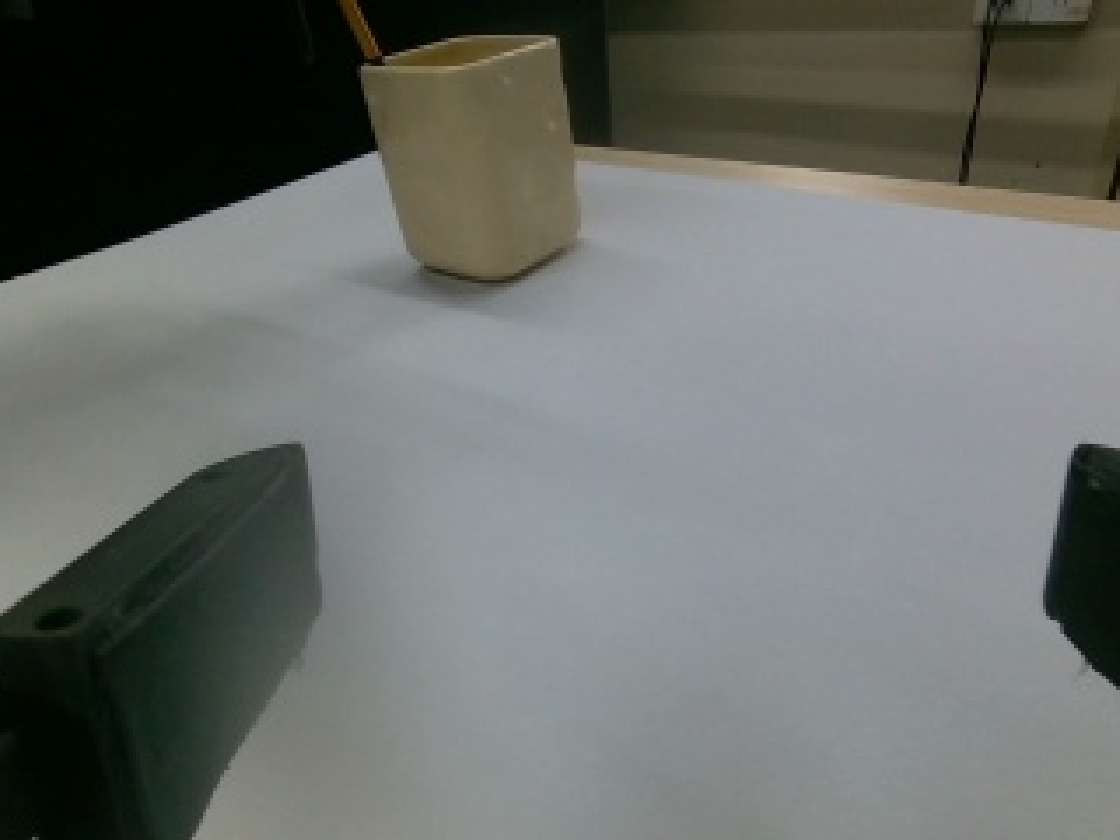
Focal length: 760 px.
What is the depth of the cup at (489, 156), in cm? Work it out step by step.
True size ≈ 9.7 cm
Edge pixels: (389, 182), (569, 137)
Apparent size = √((569 - 389)² + (182 - 137)²) = 186 px
Distance = focal length × true size / apparent size = 760 × 9.7 / 186 = 39.6 cm
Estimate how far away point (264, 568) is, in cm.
7.8
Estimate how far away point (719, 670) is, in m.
0.19
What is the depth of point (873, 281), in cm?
36.1
